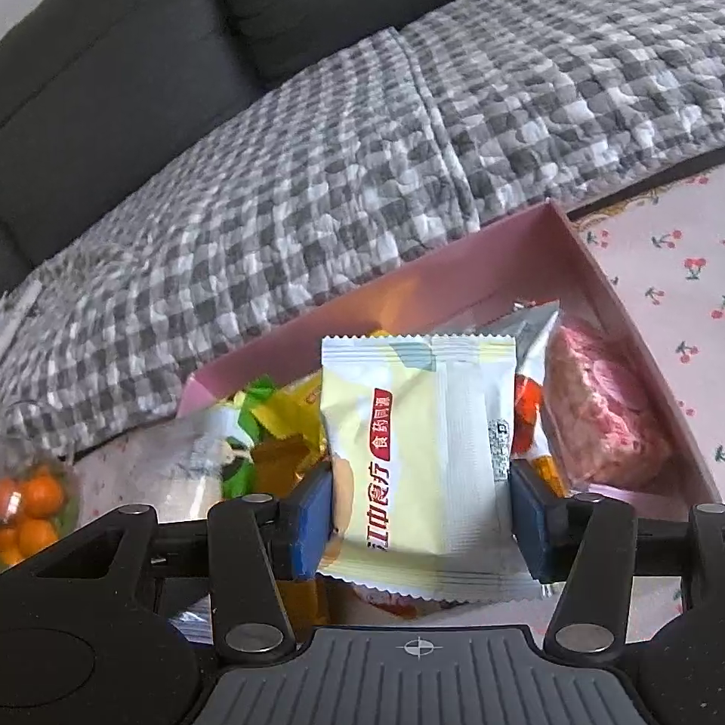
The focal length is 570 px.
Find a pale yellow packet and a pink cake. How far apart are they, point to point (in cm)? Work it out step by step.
Pale yellow packet: at (418, 413), depth: about 13.4 cm
Pink cake: at (610, 433), depth: about 18.2 cm
Gap in the image plane: about 6.7 cm
Depth gap = 18.2 - 13.4 = 4.8 cm
Straight-line distance = sqrt(gap in the image plane^2 + depth gap^2) = sqrt(6.7^2 + 4.8^2) = 8.2 cm
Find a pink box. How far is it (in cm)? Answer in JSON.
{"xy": [531, 256], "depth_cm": 30.5}
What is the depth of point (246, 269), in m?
0.374
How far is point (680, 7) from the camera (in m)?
0.351
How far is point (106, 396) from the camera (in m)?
0.398
